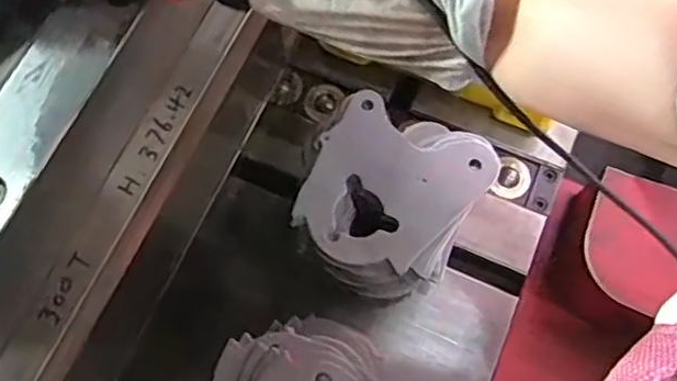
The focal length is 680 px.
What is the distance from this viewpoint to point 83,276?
1.517ft

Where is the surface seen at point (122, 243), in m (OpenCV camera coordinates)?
(-0.161, 0.039, 0.504)

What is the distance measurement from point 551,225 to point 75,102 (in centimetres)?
44.7

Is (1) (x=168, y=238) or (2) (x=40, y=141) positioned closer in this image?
(2) (x=40, y=141)

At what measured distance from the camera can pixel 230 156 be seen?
0.67m

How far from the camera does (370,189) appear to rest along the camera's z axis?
533mm

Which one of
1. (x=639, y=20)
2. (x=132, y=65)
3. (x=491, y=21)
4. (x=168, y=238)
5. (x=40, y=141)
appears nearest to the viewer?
(x=639, y=20)

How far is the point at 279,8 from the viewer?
1.306 feet

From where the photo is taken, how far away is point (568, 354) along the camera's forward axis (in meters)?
0.65

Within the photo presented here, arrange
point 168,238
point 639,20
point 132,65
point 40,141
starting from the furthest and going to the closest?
point 168,238
point 132,65
point 40,141
point 639,20

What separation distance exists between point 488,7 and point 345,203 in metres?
0.21

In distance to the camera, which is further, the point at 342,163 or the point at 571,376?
the point at 571,376

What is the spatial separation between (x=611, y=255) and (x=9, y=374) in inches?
19.16

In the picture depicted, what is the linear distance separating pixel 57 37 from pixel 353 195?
23.7cm

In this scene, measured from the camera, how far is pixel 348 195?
20.84 inches

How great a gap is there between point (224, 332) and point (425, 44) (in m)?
0.37

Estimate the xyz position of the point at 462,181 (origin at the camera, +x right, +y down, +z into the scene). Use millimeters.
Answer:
(98, -7, 540)

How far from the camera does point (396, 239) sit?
1.714ft

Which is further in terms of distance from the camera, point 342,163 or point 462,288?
point 462,288

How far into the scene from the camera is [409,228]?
1.723ft

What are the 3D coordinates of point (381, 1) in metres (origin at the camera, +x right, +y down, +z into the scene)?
(0.024, -0.105, 0.377)

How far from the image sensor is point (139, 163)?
48.1 centimetres

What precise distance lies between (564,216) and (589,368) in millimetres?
147
